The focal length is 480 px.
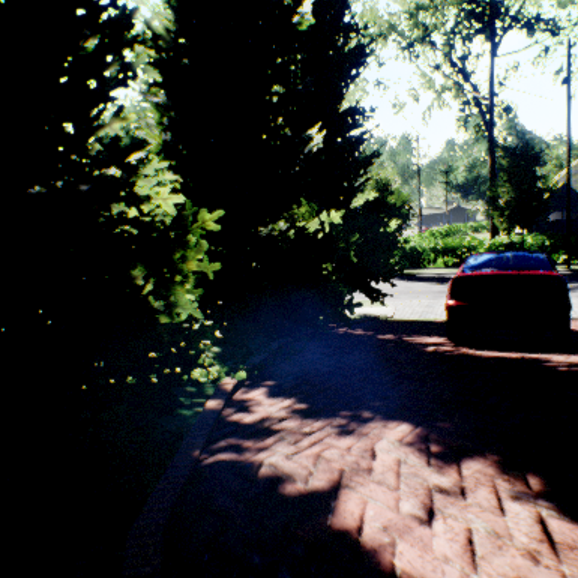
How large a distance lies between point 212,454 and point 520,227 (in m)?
26.2

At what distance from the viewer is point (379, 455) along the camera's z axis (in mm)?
3406

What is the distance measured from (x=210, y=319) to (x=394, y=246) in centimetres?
687

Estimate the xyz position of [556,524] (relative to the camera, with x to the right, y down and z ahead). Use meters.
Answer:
(1.43, 1.27, 2.43)

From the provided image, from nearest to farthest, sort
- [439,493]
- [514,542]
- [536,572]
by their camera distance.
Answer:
1. [536,572]
2. [514,542]
3. [439,493]

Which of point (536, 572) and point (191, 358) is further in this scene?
point (191, 358)

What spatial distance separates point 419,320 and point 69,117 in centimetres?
1158

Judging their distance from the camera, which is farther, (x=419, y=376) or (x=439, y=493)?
(x=419, y=376)

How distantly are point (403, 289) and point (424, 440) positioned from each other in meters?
19.6

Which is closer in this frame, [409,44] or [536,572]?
[536,572]

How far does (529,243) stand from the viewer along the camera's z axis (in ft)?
91.3

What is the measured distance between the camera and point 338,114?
13.9 metres

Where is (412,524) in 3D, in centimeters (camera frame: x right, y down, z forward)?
(68, 130, 260)

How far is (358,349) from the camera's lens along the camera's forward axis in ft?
25.7

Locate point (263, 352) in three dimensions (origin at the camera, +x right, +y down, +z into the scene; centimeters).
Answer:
(-36, 99, 758)

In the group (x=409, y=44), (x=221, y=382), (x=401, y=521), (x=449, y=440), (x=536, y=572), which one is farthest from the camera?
(x=409, y=44)

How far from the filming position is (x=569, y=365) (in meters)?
5.48

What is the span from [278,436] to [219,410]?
93cm

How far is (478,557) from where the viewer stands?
228cm

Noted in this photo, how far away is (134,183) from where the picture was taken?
4.91 meters

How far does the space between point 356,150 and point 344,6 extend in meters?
4.04

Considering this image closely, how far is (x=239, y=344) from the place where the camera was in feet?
25.9

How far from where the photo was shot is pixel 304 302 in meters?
10.1
